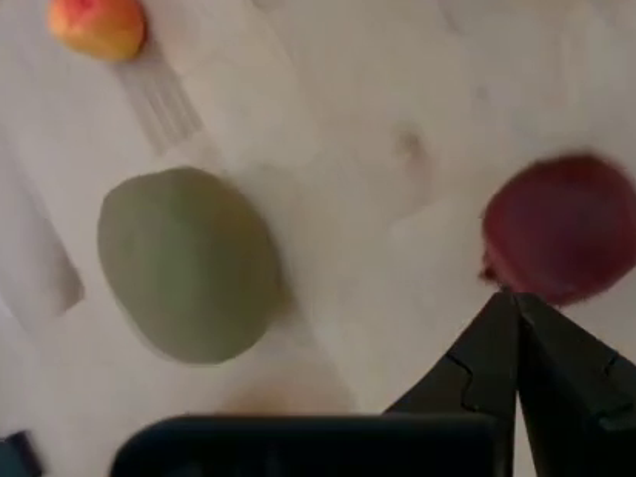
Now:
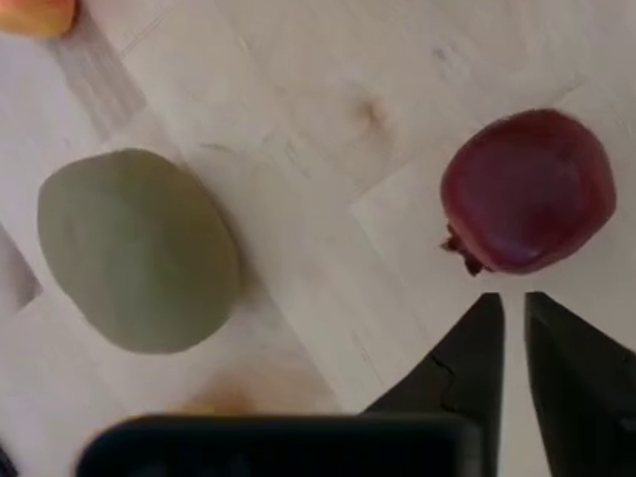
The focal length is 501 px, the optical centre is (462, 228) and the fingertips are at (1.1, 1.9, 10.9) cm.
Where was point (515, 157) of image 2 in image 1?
[554, 197]
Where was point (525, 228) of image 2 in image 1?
[561, 264]
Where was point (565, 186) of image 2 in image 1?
[601, 227]
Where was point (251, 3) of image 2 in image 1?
[309, 38]
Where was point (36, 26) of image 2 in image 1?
[106, 49]
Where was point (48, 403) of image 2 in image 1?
[83, 406]
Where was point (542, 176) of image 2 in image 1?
[579, 216]
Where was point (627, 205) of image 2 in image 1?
out of view
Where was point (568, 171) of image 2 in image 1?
[604, 213]
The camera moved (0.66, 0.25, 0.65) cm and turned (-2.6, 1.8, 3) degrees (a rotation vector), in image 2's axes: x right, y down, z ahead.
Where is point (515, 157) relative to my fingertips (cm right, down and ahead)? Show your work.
In image 1: (554, 197)
Lens distortion: small
Without the rotation = (554, 197) rotated by (2.6, -1.8, -3) degrees = (536, 170)
Parallax in x = 536 - 515 = 21 px
Pixels from centre = 536 - 462 = 74 px
Depth = (focal length × move right - pixels from centre × move ahead) / parallax = (501 × 0.66 - 74 × 0.65) / 21 = (330.66 - 48.1) / 21 = 282.56 / 21 = 13.5 cm
Right of the camera = (x - centre x) × depth / focal length = (515 - 462) × 13.5 / 501 = 1.4 cm
Down from the camera = (y - centre y) × depth / focal length = (157 - 228) × 13.5 / 501 = -1.9 cm
Offset = (right, down, depth) - fingertips = (1.4, -1.9, 13.5) - (1.1, 1.9, 10.9) = (0.3, -3.8, 2.6) cm
Between the fingers? no
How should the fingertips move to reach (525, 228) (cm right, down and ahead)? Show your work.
In image 1: (561, 264)
Lens distortion: small
Without the rotation = (561, 264) rotated by (2.6, -1.8, -3) degrees = (546, 236)
Parallax in x = 546 - 525 = 21 px
Pixels from centre = 546 - 462 = 84 px
Depth = (focal length × move right - pixels from centre × move ahead) / parallax = (501 × 0.66 - 84 × 0.65) / 21 = (330.66 - 54.6) / 21 = 276.06 / 21 = 13.1 cm
Right of the camera = (x - centre x) × depth / focal length = (525 - 462) × 13.1 / 501 = 1.6 cm
Down from the camera = (y - centre y) × depth / focal length = (228 - 228) × 13.1 / 501 = 0.0 cm
Offset = (right, down, depth) - fingertips = (1.6, 0.0, 13.1) - (1.1, 1.9, 10.9) = (0.5, -1.9, 2.2) cm
Between the fingers? no
